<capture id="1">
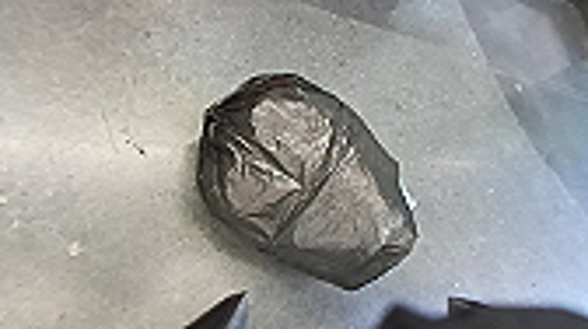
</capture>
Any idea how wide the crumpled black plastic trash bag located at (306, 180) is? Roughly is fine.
Approx. 249mm.
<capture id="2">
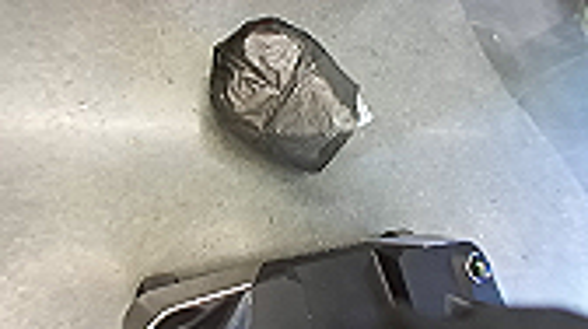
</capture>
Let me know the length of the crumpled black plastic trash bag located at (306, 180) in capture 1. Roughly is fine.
Approx. 366mm.
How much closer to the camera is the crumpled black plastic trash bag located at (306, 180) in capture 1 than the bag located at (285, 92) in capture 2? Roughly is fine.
218mm.
